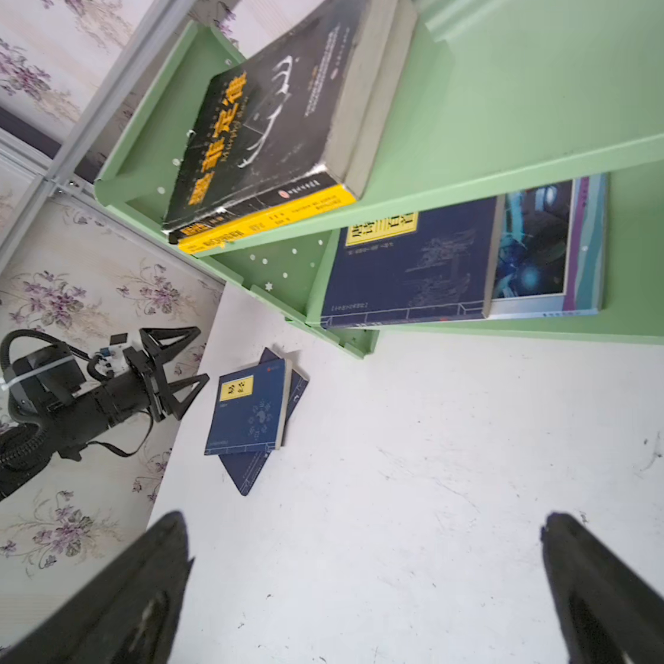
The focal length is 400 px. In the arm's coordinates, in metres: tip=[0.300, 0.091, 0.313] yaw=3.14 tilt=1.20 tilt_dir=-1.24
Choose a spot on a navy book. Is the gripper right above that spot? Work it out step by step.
Navy book: at (415, 263)
Going straight down, the gripper lands at: (627, 577)
Offset right in the picture: about -0.066 m
Offset up in the picture: about 0.224 m
Picture right, in the arm's axes = (cos(yaw), sin(yaw)) = (cos(3.14), sin(3.14)) = (-1.000, 0.002)
Picture up, in the arm's axes = (-sin(yaw), cos(yaw)) = (-0.002, -1.000)
Move = offset right * picture right + offset up * picture up = -0.066 * (-1.000, 0.002) + 0.224 * (-0.002, -1.000) = (0.066, -0.224) m
New position = tip + move = (0.300, 0.091) + (0.066, -0.224) = (0.366, -0.133) m
Distance to move = sqrt(0.066^2 + (-0.224)^2) = 0.234 m
Lined up (within 0.02 m)? 0.234 >= 0.02, so no
